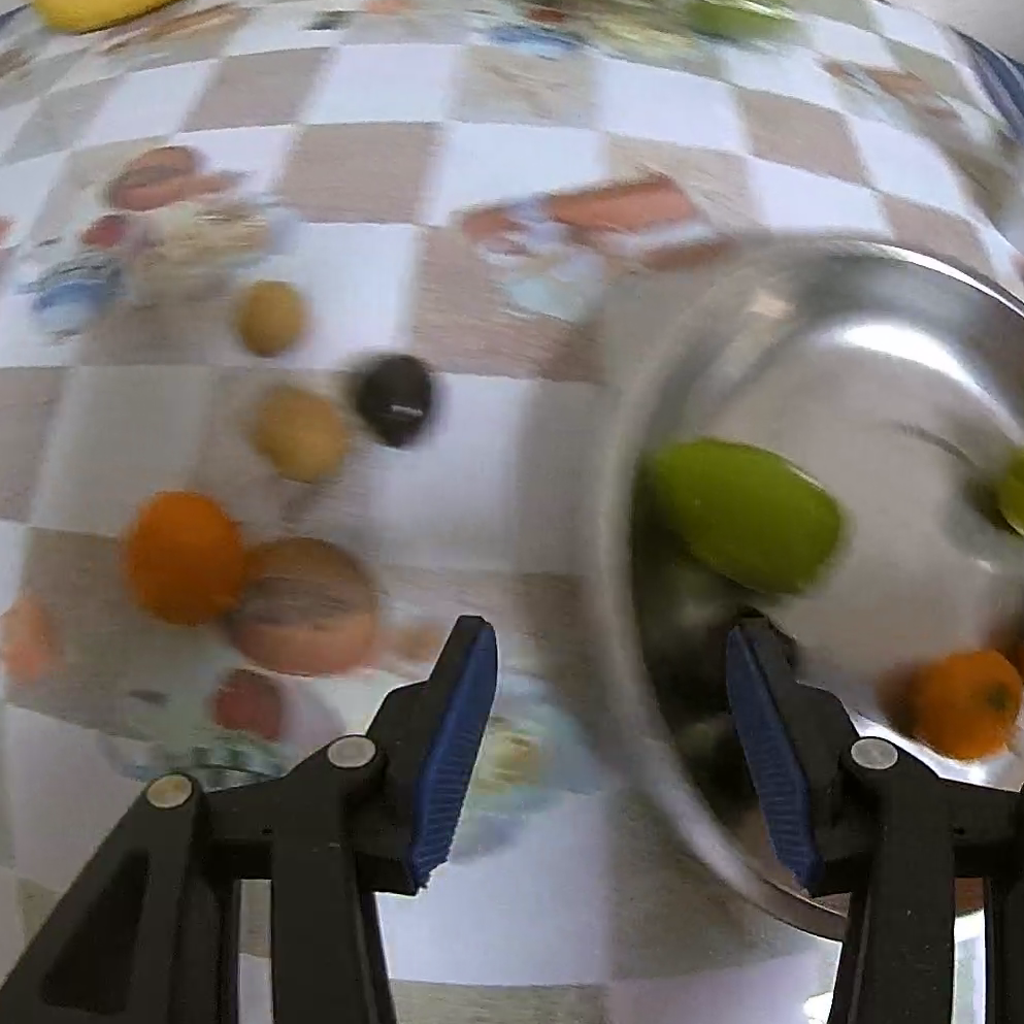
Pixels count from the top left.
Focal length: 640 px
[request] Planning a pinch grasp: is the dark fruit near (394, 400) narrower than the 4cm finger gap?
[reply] Yes
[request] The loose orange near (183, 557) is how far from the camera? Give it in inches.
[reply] 5.4in
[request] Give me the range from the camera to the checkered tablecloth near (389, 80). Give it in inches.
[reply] 9.5in
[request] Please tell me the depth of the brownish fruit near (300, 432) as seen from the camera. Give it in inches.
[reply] 6.4in
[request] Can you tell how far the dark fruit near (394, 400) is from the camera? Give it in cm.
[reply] 17.1cm
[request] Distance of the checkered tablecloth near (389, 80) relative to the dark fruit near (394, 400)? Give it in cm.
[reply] 17.9cm
